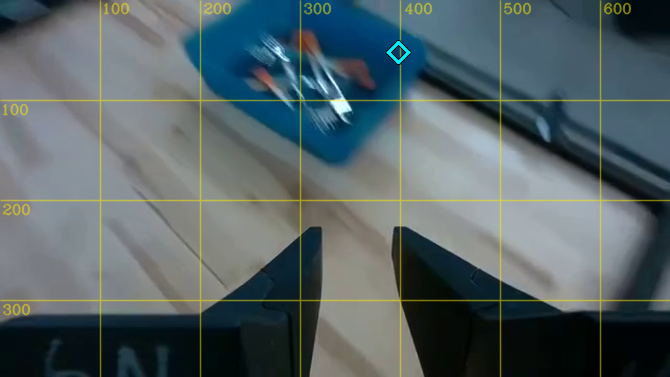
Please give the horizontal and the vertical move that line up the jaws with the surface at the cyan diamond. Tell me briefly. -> I'd say 72 mm right and 63 mm up.
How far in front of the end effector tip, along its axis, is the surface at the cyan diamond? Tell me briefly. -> Approximately 377 mm.
